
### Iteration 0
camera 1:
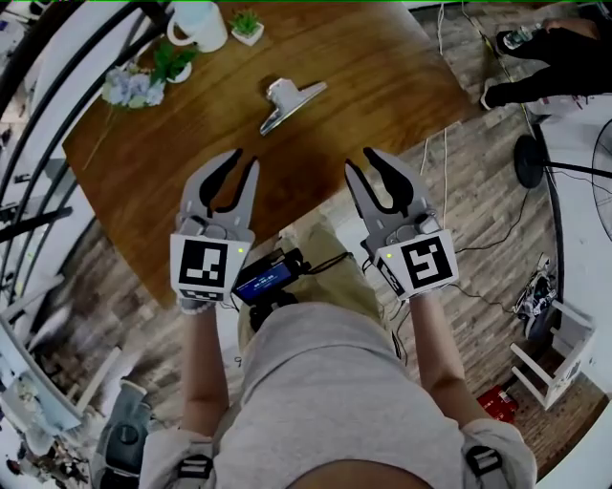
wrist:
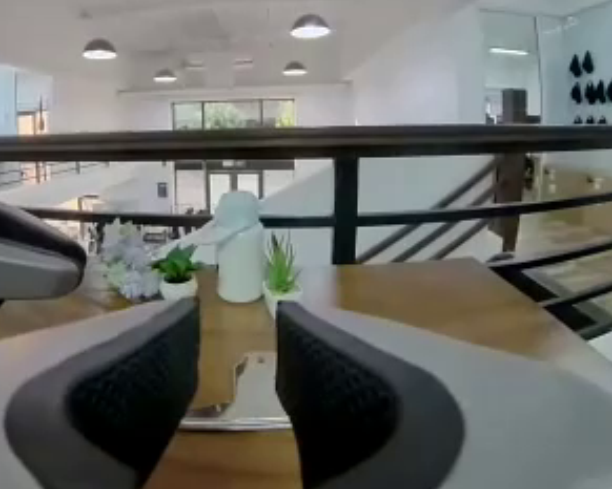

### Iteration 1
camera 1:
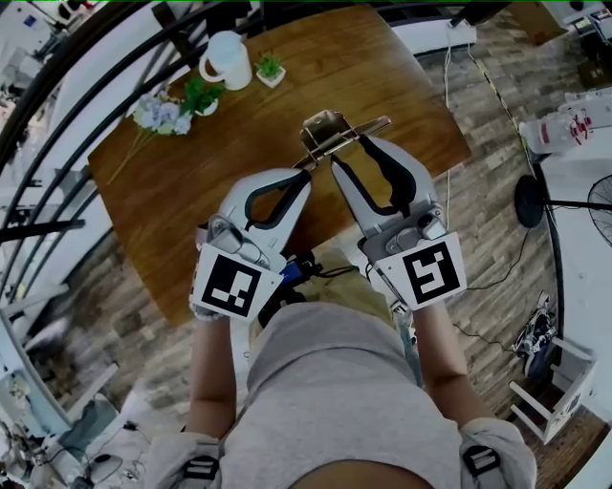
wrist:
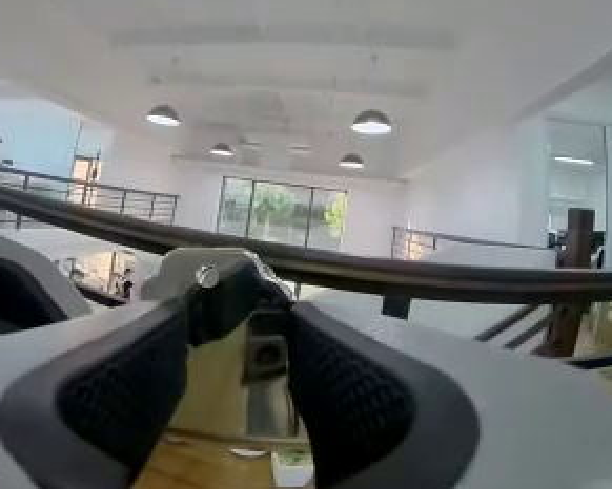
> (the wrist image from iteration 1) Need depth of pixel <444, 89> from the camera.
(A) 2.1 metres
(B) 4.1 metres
(B) 4.1 metres
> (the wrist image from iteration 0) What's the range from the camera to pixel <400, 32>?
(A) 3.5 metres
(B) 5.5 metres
(A) 3.5 metres
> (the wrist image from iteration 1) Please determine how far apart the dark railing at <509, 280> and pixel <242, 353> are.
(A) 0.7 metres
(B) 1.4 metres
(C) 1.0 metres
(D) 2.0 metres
(A) 0.7 metres
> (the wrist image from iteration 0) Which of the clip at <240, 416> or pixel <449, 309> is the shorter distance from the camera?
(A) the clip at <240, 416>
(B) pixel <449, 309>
(A) the clip at <240, 416>
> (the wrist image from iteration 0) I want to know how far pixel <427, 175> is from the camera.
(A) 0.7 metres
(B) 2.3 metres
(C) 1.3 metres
(B) 2.3 metres
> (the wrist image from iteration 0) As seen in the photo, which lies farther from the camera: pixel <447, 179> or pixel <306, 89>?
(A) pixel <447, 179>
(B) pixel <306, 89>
(B) pixel <306, 89>
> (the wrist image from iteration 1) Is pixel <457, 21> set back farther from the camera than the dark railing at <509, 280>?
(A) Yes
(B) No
(A) Yes
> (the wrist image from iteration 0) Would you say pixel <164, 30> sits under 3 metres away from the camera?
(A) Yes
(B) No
(B) No
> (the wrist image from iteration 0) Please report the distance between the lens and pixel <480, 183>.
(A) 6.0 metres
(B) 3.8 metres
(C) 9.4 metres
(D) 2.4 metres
(D) 2.4 metres
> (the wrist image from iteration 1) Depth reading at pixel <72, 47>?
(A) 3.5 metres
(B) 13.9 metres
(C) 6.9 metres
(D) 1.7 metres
(A) 3.5 metres
